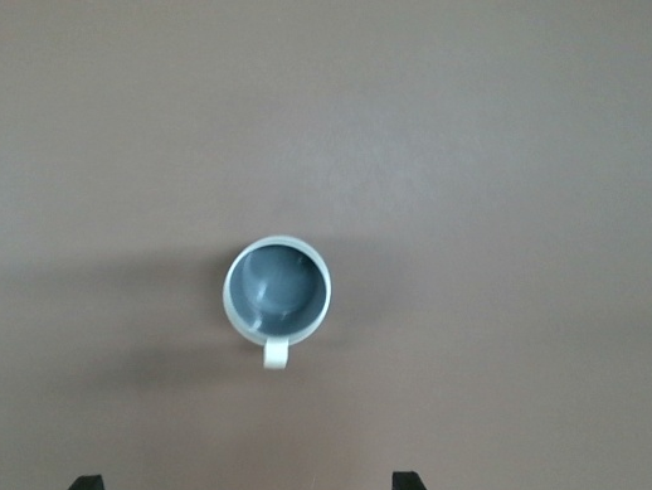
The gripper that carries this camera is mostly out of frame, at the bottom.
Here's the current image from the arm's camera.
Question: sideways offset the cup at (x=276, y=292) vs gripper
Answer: Right: 0.009m.

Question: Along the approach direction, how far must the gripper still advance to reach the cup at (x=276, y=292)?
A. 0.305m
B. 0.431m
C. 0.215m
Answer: A

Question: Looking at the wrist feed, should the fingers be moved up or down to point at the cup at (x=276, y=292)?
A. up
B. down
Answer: A

